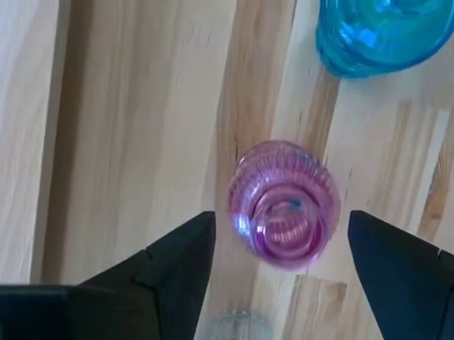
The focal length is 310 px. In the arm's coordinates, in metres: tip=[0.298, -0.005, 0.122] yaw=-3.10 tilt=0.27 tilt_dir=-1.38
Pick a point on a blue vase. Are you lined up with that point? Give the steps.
Blue vase: pixel (381, 36)
Where the gripper would land: (284, 212)
Offset right in the picture ≈ 0.048 m
Offset up in the picture ≈ 0.082 m
Picture right, in the arm's axes = (cos(yaw), sin(yaw)) = (cos(-3.10), sin(-3.10)) = (-0.999, -0.042)
Picture up, in the arm's axes = (-sin(yaw), cos(yaw)) = (0.042, -0.999)
Move = offset right × picture right + offset up × picture up = 0.048 × (-0.999, -0.042) + 0.082 × (0.042, -0.999) = (-0.045, -0.084) m
Goal = tip + move = (0.298, -0.005) + (-0.045, -0.084) = (0.253, -0.089) m
Length of the move = √((-0.045)² + (-0.084)²) = 0.095 m
Lined up (within 0.02 m)? 0.095 ≥ 0.02, so no
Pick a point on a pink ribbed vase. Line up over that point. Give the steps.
Pink ribbed vase: pixel (297, 215)
Where the gripper would land: (284, 212)
Offset right in the picture ≈ 0.006 m
Offset up in the picture ≈ -0.001 m
Picture right, in the arm's axes = (cos(yaw), sin(yaw)) = (cos(-3.10), sin(-3.10)) = (-0.999, -0.042)
Picture up, in the arm's axes = (-sin(yaw), cos(yaw)) = (0.042, -0.999)
Move = offset right × picture right + offset up × picture up = 0.006 × (-0.999, -0.042) + (-0.001) × (0.042, -0.999) = (-0.006, 0.001) m
Goal = tip + move = (0.298, -0.005) + (-0.006, 0.001) = (0.292, -0.004) m
Length of the move = √((-0.006)² + 0.001²) = 0.006 m
Lined up before moving (within 0.02 m)? 0.006 < 0.02, so yes
